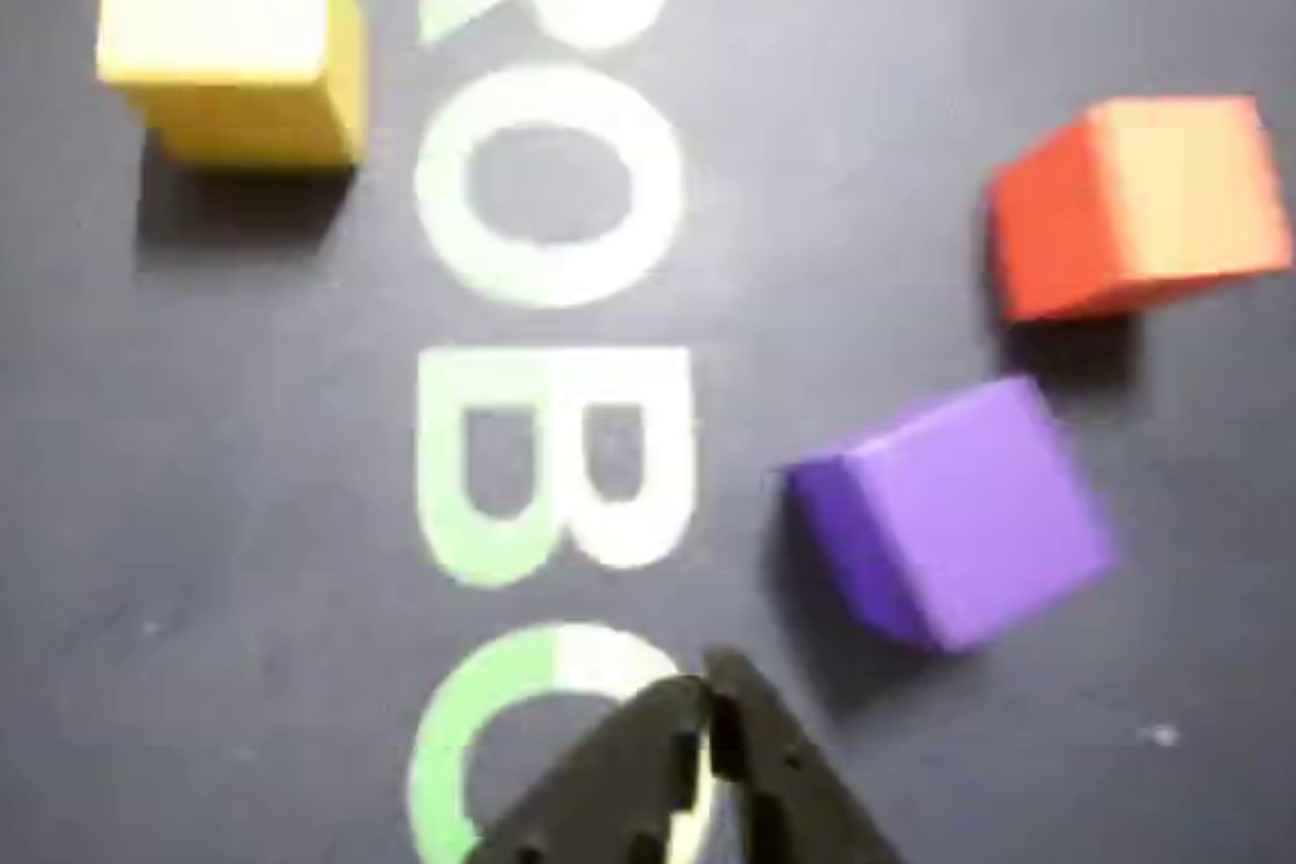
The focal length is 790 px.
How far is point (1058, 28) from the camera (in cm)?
13.7
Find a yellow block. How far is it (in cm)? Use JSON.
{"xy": [223, 21], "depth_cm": 8.6}
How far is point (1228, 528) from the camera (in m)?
0.132
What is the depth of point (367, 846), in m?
0.099
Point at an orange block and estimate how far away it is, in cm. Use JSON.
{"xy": [1137, 205], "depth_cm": 10.5}
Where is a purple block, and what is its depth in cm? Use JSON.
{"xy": [960, 508], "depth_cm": 9.6}
